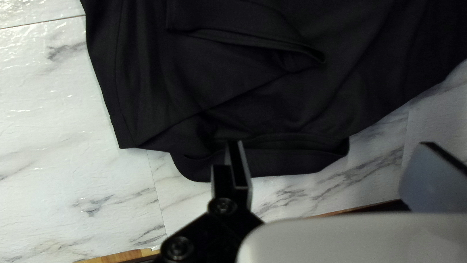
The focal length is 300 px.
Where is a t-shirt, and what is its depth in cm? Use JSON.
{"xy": [275, 106], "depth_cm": 31.6}
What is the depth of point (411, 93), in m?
0.331
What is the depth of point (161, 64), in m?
0.284
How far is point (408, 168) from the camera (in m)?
0.146
